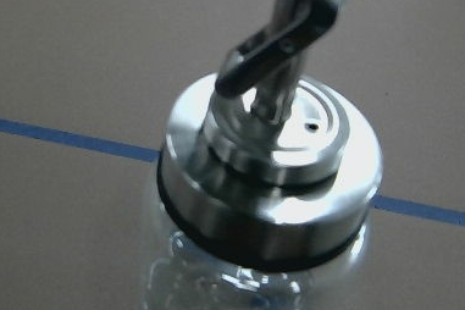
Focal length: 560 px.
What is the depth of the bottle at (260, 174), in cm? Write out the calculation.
Real span ≈ 4.8 cm
Endpoints: (162, 153), (371, 198)
Span in the image = √((371 - 162)² + (198 - 153)²) = 214 px
Distance from the camera = focal length × real span / span in the image = 560 × 4.8 / 214 = 12.6 cm
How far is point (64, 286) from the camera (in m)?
0.277
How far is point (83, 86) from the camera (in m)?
0.383
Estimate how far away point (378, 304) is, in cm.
28.5
